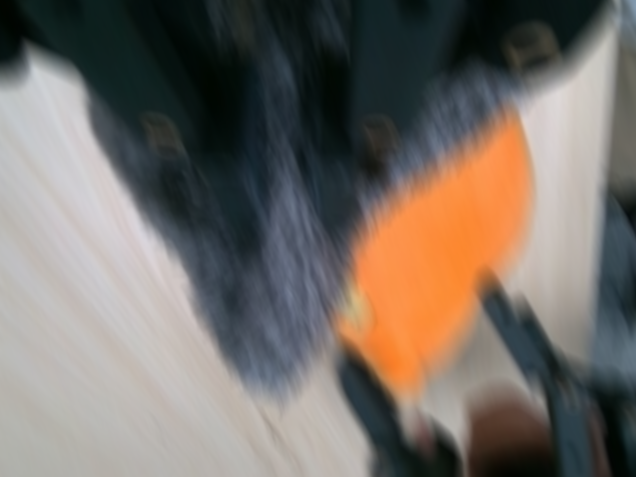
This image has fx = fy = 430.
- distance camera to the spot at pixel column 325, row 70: 7.1 centimeters.
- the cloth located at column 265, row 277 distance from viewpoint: 8.5 centimeters.
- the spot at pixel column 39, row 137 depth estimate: 21.1 centimeters.
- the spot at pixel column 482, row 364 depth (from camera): 32.7 centimeters.
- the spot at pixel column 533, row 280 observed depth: 28.0 centimeters.
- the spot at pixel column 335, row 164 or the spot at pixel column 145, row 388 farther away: The spot at pixel column 145, row 388.
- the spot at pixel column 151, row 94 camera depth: 5.9 centimeters.
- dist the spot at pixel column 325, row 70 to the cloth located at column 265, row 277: 4.0 centimeters.
